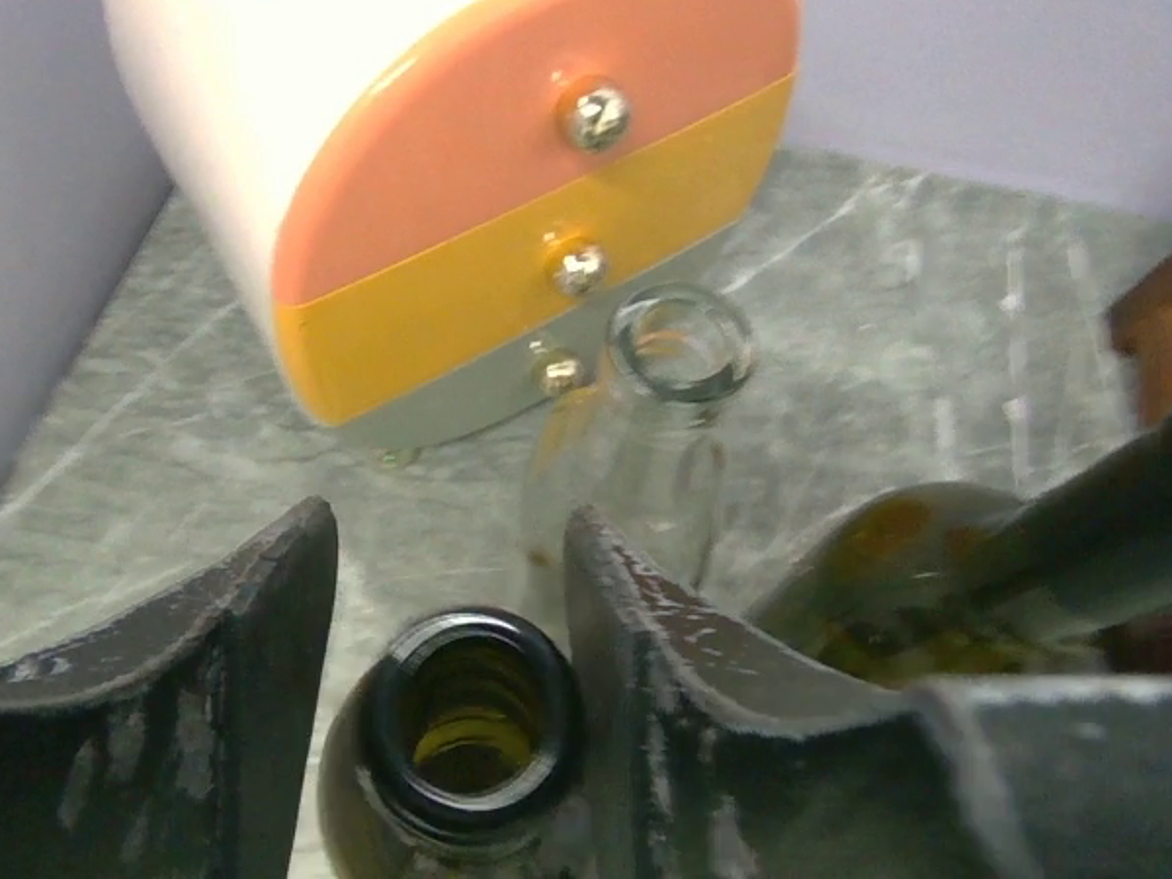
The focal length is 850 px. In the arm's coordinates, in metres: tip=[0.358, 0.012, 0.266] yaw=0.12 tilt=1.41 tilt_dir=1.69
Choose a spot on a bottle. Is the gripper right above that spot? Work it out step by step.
Bottle: pixel (965, 581)
Going straight down, the gripper lands at: (457, 745)
Gap right in the picture ~ 0.114 m
Gap up in the picture ~ 0.003 m
Picture right, in the arm's axes = (cos(yaw), sin(yaw)) = (cos(0.12), sin(0.12)) = (0.993, 0.120)
Picture up, in the arm's axes = (-sin(yaw), cos(yaw)) = (-0.120, 0.993)
Move = gap right * picture right + gap up * picture up = 0.114 * (0.993, 0.120) + 0.003 * (-0.120, 0.993) = (0.113, 0.017) m
Goal = tip + move = (0.358, 0.012) + (0.113, 0.017) = (0.471, 0.029) m
Distance to move = sqrt(0.113**2 + 0.017**2) = 0.114 m
Lined up (within 0.02 m)? 0.114 >= 0.02, so no
